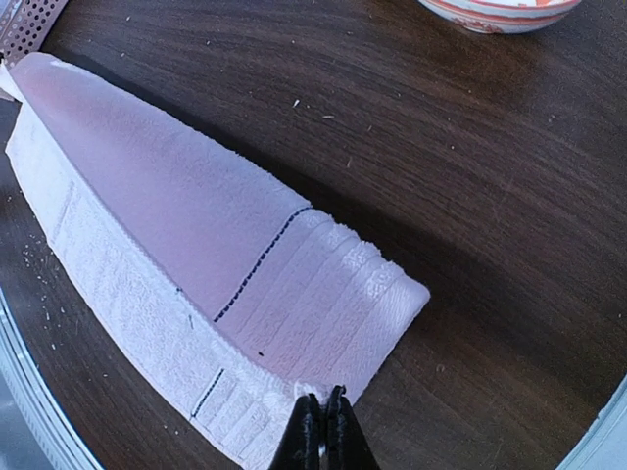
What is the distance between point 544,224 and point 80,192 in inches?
13.58

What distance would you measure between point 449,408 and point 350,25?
232 mm

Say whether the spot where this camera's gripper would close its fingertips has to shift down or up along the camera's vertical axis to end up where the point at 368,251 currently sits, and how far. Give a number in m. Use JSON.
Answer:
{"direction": "up", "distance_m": 0.046}

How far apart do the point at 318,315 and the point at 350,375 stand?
3.4 cm

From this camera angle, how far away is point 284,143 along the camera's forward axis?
0.19 meters

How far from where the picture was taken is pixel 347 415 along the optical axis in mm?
77

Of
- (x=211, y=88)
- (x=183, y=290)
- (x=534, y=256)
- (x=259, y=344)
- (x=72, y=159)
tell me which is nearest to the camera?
(x=534, y=256)

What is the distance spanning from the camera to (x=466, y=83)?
0.521 feet

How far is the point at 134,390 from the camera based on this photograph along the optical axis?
216mm

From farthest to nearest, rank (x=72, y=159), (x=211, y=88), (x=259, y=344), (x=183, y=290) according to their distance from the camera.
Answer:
(x=72, y=159)
(x=211, y=88)
(x=183, y=290)
(x=259, y=344)

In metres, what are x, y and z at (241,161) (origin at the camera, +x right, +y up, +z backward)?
(-0.046, 0.043, -0.192)

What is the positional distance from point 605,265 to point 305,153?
17.9 centimetres

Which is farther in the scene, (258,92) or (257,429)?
(258,92)

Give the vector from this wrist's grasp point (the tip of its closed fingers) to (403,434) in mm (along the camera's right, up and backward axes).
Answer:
(44, -55, -61)

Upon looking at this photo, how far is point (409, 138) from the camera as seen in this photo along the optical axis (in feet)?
0.55

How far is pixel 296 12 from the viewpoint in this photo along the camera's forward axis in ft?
0.65

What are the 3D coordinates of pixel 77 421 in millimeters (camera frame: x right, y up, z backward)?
(-252, -198, -245)

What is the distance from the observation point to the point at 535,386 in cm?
13.4

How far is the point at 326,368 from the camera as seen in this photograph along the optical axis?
0.504 ft

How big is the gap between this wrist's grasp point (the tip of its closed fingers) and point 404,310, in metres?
0.07

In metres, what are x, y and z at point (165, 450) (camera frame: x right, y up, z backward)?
(-0.121, -0.172, -0.204)

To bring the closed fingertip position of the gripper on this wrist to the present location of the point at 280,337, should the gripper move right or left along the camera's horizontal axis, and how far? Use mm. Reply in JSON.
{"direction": "left", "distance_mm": 21}

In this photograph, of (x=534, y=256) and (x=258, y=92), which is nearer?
(x=534, y=256)

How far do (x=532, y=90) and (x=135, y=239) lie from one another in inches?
10.40

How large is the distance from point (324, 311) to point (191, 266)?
3.33 inches

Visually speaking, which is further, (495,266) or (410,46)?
(410,46)

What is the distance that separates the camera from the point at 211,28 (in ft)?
0.73
